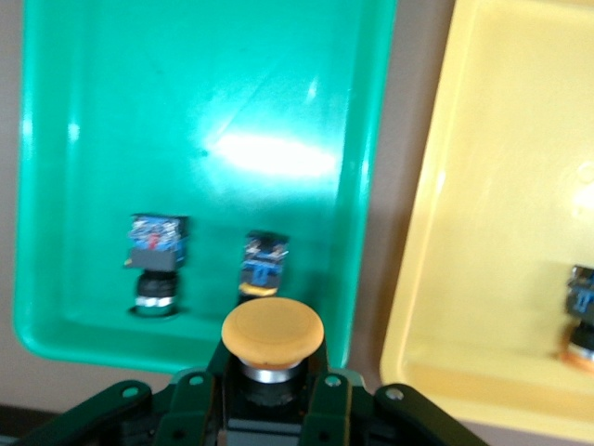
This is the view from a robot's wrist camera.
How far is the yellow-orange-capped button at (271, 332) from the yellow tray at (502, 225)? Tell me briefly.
The distance from the yellow-orange-capped button at (271, 332) to the yellow tray at (502, 225) is 22.4 centimeters.

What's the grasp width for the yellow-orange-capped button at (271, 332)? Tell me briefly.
The real width of the yellow-orange-capped button at (271, 332) is roughly 3.8 centimeters.

